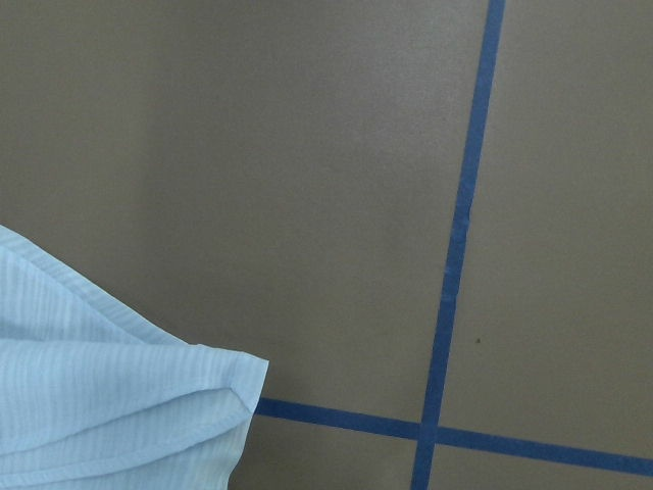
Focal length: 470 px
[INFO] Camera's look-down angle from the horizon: 86°
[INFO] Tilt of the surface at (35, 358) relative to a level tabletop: 3°
